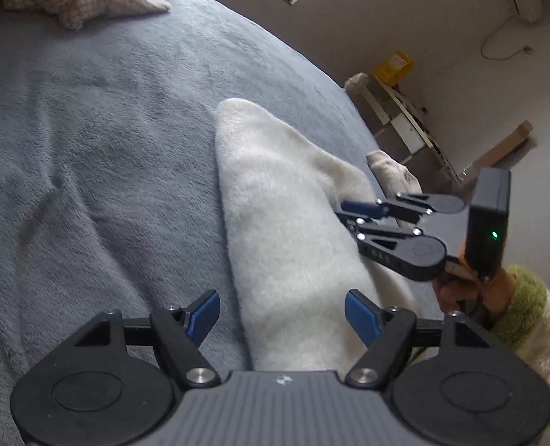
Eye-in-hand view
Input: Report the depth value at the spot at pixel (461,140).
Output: 1.55 metres
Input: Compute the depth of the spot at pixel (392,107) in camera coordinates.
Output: 1.54 metres
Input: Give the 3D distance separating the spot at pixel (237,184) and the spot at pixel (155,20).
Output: 0.39 metres
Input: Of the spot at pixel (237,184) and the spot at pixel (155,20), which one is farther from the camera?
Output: the spot at pixel (155,20)
